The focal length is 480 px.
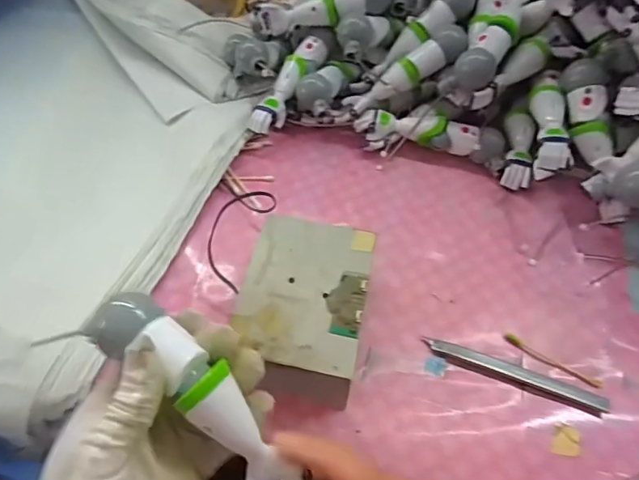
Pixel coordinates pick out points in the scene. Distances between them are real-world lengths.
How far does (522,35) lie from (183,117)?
36.2 centimetres

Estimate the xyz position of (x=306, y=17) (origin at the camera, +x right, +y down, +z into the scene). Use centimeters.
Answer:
(-1.5, -23.8, 51.2)

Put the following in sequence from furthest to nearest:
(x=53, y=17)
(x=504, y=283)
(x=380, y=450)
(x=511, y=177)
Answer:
(x=53, y=17) → (x=511, y=177) → (x=504, y=283) → (x=380, y=450)

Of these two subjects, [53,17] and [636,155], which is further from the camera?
[53,17]

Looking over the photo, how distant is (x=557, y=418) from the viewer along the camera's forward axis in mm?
353

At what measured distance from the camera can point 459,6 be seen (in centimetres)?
50.1

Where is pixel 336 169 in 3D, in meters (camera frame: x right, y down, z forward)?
(0.018, -0.073, 0.501)

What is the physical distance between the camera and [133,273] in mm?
414

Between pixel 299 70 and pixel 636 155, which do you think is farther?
pixel 299 70

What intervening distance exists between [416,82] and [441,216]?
0.14 m

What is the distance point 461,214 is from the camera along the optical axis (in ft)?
1.54

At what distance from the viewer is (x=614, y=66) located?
47.3cm

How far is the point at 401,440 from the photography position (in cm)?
34.5

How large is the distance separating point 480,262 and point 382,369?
0.14 meters

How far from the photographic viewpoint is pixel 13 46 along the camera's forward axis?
69.6 cm

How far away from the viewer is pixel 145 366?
0.719 feet

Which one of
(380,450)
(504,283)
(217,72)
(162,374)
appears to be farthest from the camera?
(217,72)

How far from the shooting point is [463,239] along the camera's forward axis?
0.45 meters

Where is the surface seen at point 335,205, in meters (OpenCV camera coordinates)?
(0.015, -0.034, 0.472)

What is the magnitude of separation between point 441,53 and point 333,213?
197mm

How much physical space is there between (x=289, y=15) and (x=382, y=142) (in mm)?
172

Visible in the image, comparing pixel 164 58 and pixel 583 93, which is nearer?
pixel 583 93

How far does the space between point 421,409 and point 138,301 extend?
0.721 feet
